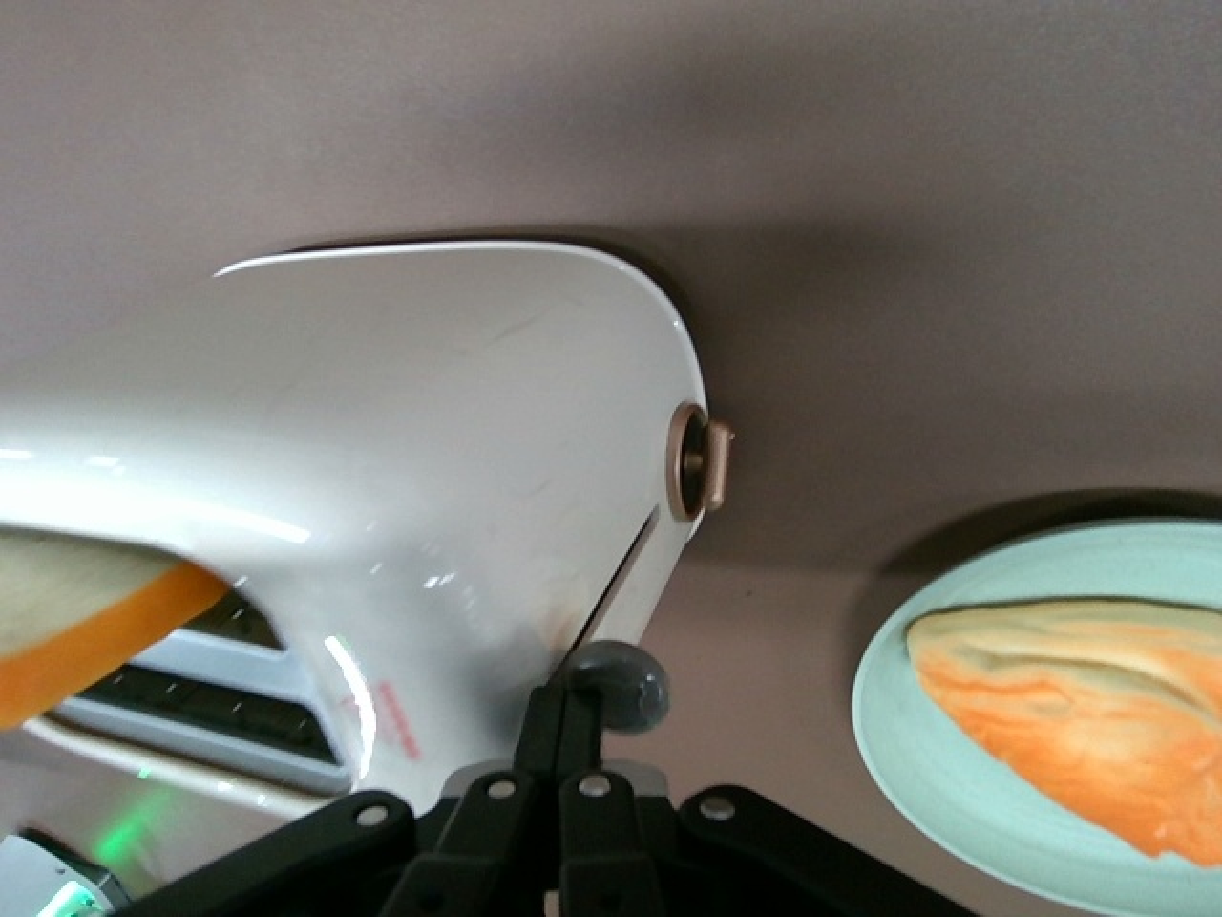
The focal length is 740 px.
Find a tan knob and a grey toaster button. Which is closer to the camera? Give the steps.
Tan knob: at (699, 463), depth ≈ 24.0 cm
Grey toaster button: at (619, 688), depth ≈ 15.5 cm
Depths: 15.5 < 24.0
Closer: grey toaster button
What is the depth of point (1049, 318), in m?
0.22
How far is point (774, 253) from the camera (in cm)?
24.4
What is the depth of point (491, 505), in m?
0.15
